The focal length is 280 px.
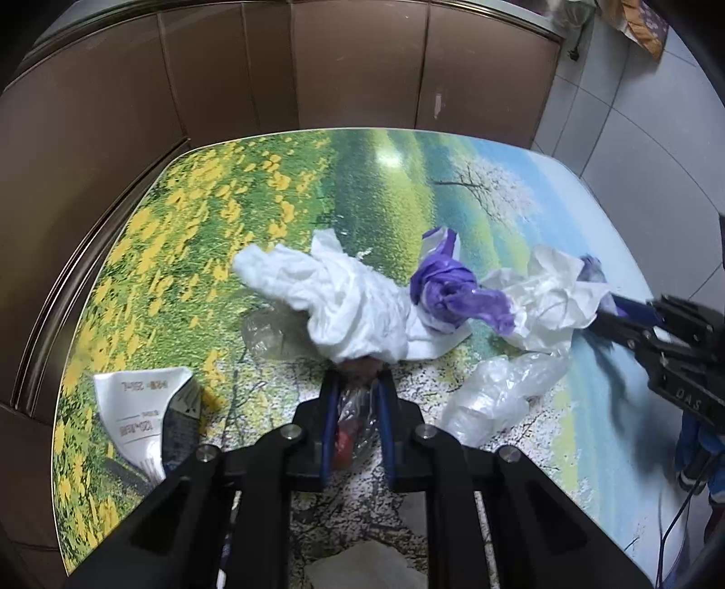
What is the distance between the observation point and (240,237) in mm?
197

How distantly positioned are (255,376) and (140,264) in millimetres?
159

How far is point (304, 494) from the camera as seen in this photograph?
109 mm

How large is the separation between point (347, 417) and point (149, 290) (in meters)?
0.181

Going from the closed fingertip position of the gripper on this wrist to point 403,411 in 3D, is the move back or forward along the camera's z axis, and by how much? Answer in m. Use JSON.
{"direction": "back", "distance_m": 0.042}

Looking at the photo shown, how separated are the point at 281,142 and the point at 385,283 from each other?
0.273 meters

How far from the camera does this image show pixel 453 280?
5.02 inches

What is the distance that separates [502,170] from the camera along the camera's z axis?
0.868 feet

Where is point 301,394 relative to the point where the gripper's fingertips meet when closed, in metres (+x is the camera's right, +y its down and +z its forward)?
(-0.029, 0.012, 0.006)

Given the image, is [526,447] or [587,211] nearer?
[526,447]

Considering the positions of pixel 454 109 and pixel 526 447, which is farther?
pixel 454 109

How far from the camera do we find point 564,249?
20.0 cm

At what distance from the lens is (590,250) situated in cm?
20.3

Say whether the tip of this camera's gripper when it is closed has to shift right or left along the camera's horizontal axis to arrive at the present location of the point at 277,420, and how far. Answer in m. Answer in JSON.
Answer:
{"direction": "left", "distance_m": 0.041}

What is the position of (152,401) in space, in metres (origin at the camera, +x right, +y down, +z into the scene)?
(-0.091, 0.043, 0.093)

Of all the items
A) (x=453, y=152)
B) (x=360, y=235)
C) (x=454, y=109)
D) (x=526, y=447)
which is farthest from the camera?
(x=454, y=109)

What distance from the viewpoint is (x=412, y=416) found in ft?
0.284

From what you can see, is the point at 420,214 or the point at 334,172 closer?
the point at 420,214

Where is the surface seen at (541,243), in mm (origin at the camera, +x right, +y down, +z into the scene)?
(161, -54, 202)

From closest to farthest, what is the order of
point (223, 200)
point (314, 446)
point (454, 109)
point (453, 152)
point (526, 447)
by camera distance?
point (314, 446) < point (526, 447) < point (223, 200) < point (453, 152) < point (454, 109)

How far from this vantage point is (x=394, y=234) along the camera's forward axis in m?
0.199

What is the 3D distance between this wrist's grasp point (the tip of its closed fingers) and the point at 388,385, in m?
0.030

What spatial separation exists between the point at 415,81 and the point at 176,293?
969 millimetres

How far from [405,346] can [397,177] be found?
18.9cm

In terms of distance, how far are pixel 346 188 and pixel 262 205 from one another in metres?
0.075

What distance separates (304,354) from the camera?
14.6cm

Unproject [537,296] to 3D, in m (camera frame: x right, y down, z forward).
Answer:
(0.091, -0.004, 0.121)
